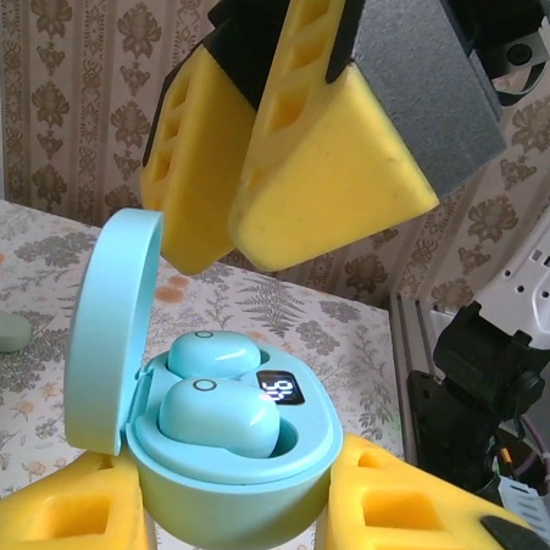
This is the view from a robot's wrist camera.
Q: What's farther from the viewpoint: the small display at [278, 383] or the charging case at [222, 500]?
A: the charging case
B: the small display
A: B: the small display
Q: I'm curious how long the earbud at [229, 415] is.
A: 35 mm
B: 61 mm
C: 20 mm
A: C: 20 mm
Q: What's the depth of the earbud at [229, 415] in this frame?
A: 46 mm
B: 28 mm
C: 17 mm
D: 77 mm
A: D: 77 mm
